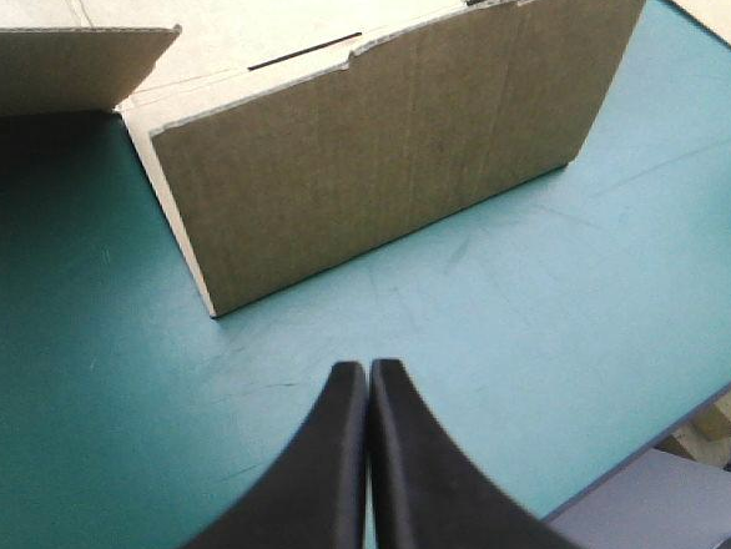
How far does the camera sit from the spot at pixel <51, 216>?
[A] 4.4 inches
[B] 41.7 inches
[C] 19.7 inches
[D] 9.3 inches
Answer:
D
Estimate how far the spot at pixel <51, 216> lies from the spot at pixel <714, 251> in the physical scene.
[A] 11.0 inches
[B] 5.2 inches
[C] 16.0 inches
[D] 7.5 inches
Answer:
A
From the camera's point of view, which is nearer: the spot at pixel <6, 257> or the spot at pixel <644, 216>?
[A] the spot at pixel <644, 216>
[B] the spot at pixel <6, 257>
Answer:
B
